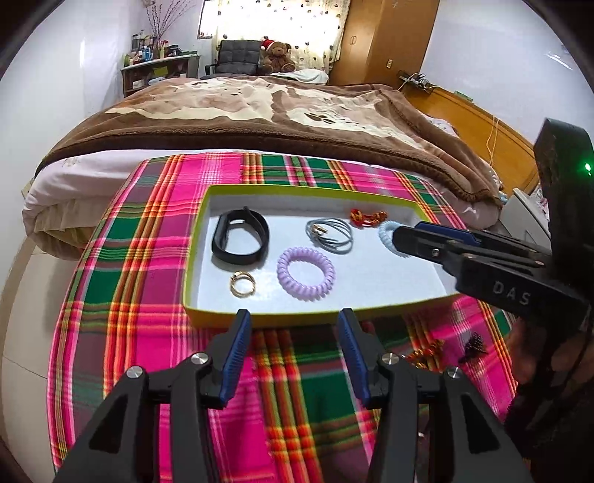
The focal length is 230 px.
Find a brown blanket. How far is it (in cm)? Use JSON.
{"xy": [368, 123], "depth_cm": 94.4}
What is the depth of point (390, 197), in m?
0.281
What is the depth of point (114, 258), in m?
0.183
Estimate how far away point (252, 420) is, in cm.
12.8
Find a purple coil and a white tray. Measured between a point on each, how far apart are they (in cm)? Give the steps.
Purple coil: pixel (297, 253), depth ≈ 22.1 cm
White tray: pixel (376, 282), depth ≈ 22.4 cm
Difference across the image ≈ 8.6 cm
Depth difference = 22.4 − 22.1 = 0.3 cm
Total distance = √(difference across the image² + depth difference²) = √(8.6² + 0.3²) = 8.6 cm
